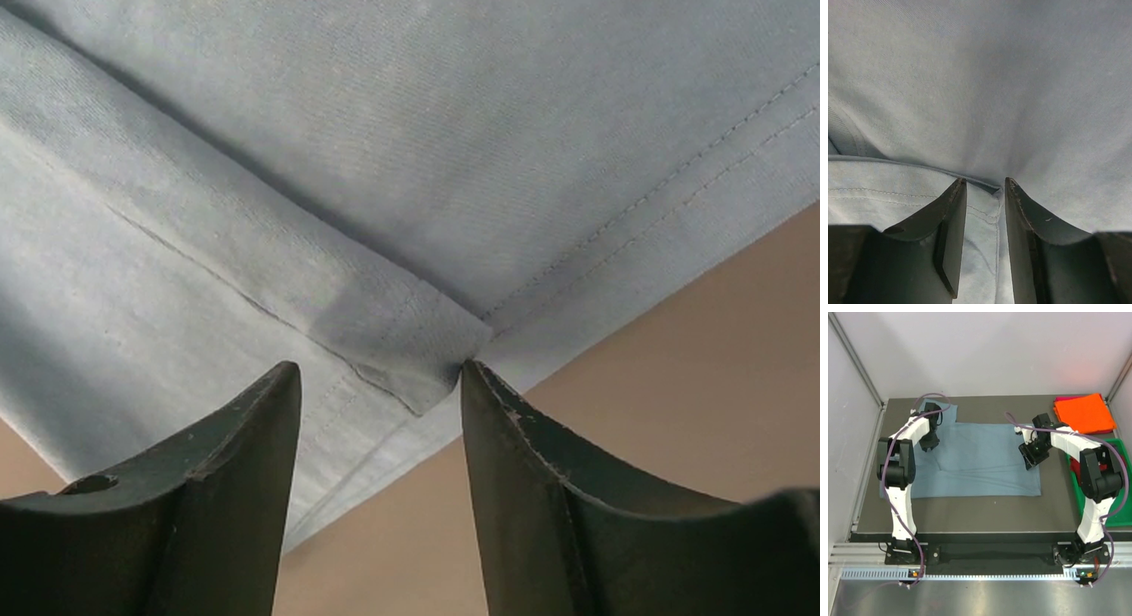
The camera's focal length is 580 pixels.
From where this photo was taken, how far away is the point at [525, 19]? Round it.
roughly 12cm
How far is the shirt located at [410, 335] from me, looking through this camera? Round it.
roughly 16cm
Would the point at [282, 8] be farther from the viewpoint than the point at [253, 293]? Yes or no?
no
So how far is the point at [543, 548] from the point at [525, 19]? Round it.
roughly 10cm
